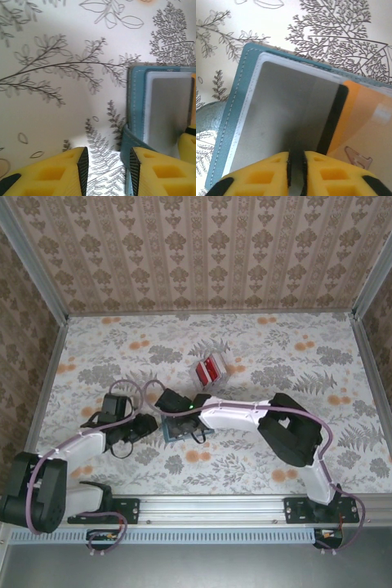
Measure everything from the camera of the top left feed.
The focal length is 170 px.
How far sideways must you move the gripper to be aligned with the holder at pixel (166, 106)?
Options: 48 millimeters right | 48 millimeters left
48 millimeters right
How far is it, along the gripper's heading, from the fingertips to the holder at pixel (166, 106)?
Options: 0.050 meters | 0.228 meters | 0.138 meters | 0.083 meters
0.050 meters
